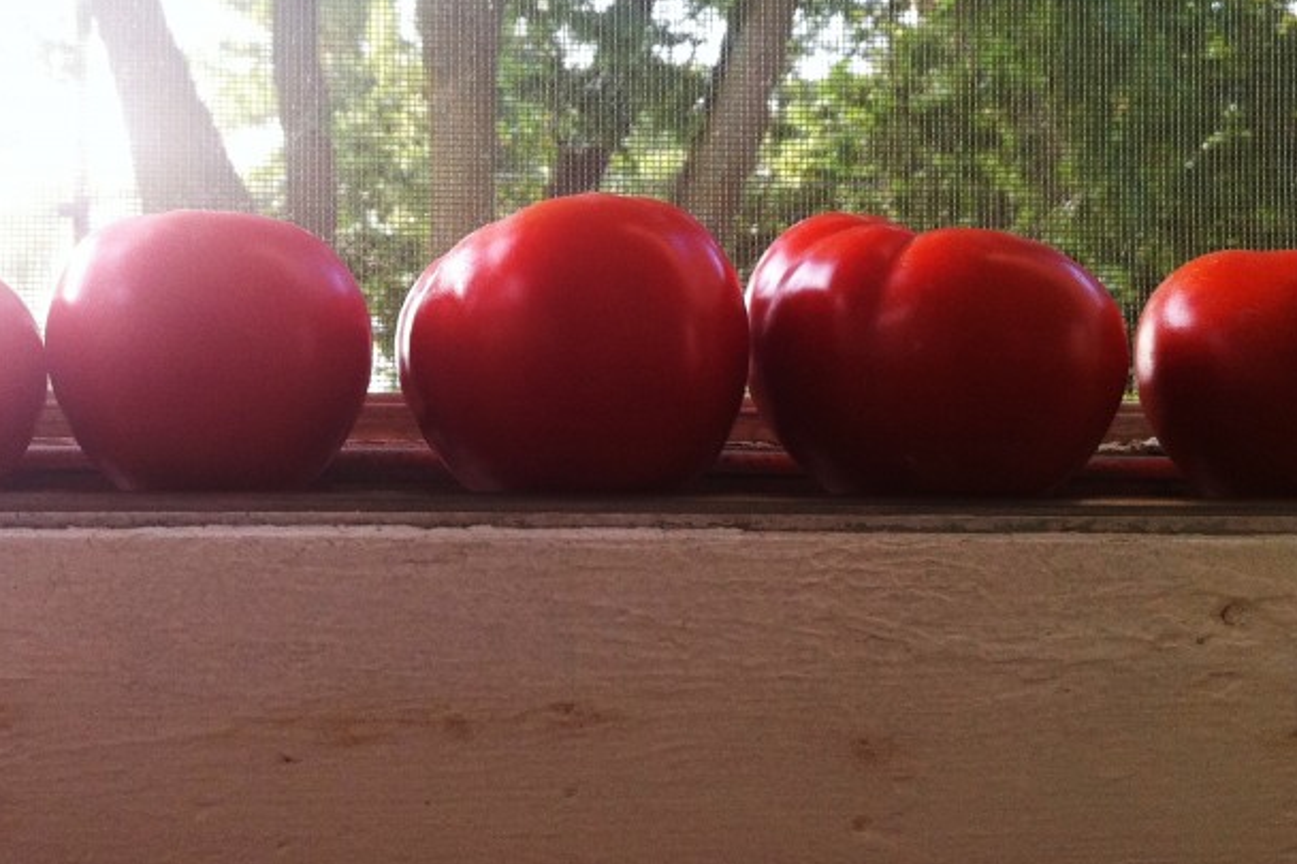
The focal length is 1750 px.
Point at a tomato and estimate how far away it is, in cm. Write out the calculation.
Location: (933, 357)
Opposite edges: (754, 327), (1125, 387)
Size in the image = sqrt((1125 - 754)^2 + (387 - 327)^2) = 376 px
Actual size: about 8.3 cm
Depth = focal length * actual size / size in the image = 1750 * 8.3 / 376 = 38.6 cm
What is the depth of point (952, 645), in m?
0.32
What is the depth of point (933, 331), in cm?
38.2
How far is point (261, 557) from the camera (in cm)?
31.1
